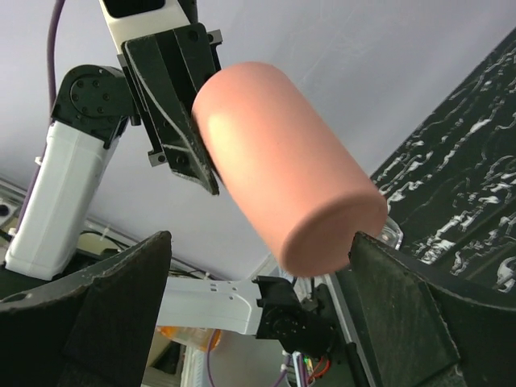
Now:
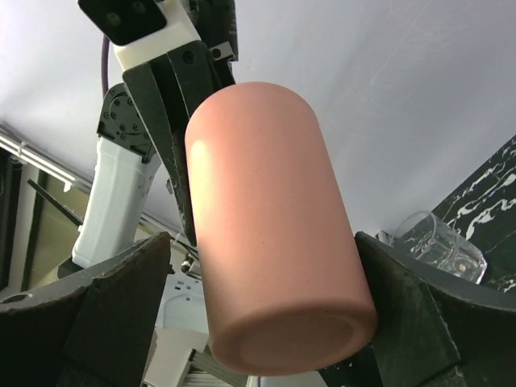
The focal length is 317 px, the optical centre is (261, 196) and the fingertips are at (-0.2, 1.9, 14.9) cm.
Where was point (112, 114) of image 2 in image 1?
[73, 96]
